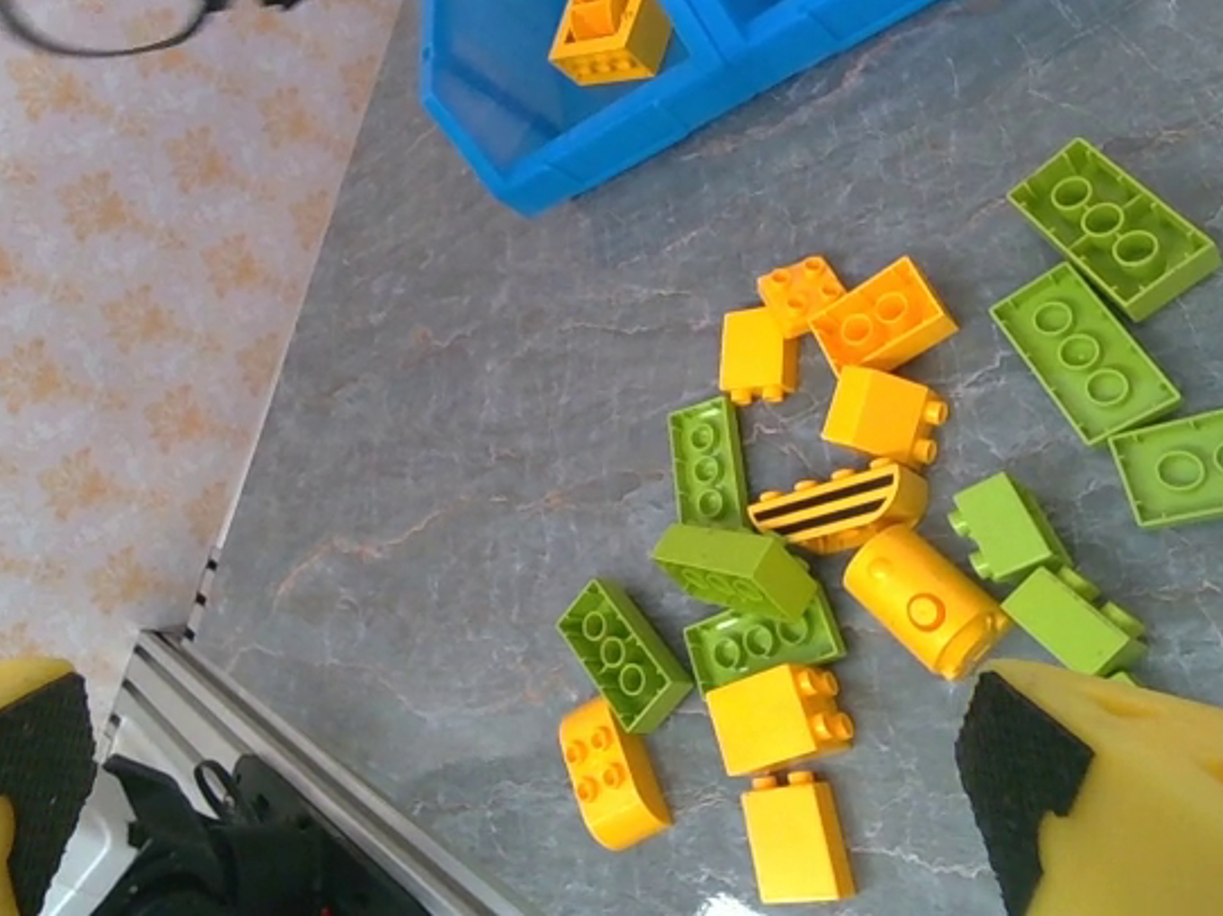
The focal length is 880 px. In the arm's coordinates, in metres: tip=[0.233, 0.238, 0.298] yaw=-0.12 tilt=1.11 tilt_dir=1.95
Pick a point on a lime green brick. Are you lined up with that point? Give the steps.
Lime green brick: pixel (610, 635)
Going straight down, the gripper lands at: (1136, 758)
Offset right in the picture: about -0.190 m
Offset up in the picture: about 0.058 m
Picture right, in the arm's axes = (cos(yaw), sin(yaw)) = (cos(-0.12), sin(-0.12)) = (0.993, -0.120)
Picture up, in the arm's axes = (-sin(yaw), cos(yaw)) = (0.120, 0.993)
Move = offset right * picture right + offset up * picture up = -0.190 * (0.993, -0.120) + 0.058 * (0.120, 0.993) = (-0.182, 0.080) m
Target = tip + move = (0.233, 0.238) + (-0.182, 0.080) = (0.051, 0.318) m
Distance to move = sqrt((-0.182)^2 + 0.080^2) = 0.199 m
Lined up (within 0.02 m)? 0.199 >= 0.02, so no
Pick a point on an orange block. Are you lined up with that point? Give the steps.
Orange block: pixel (614, 781)
Going straight down, the gripper lands at: (1136, 758)
Offset right in the picture: about -0.192 m
Offset up in the picture: about -0.005 m
Picture right, in the arm's axes = (cos(yaw), sin(yaw)) = (cos(-0.12), sin(-0.12)) = (0.993, -0.120)
Picture up, in the arm's axes = (-sin(yaw), cos(yaw)) = (0.120, 0.993)
Move = offset right * picture right + offset up * picture up = -0.192 * (0.993, -0.120) + (-0.005) * (0.120, 0.993) = (-0.191, 0.018) m
Target = tip + move = (0.233, 0.238) + (-0.191, 0.018) = (0.042, 0.256) m
Distance to move = sqrt((-0.191)^2 + 0.018^2) = 0.192 m
Lined up (within 0.02 m)? 0.192 >= 0.02, so no
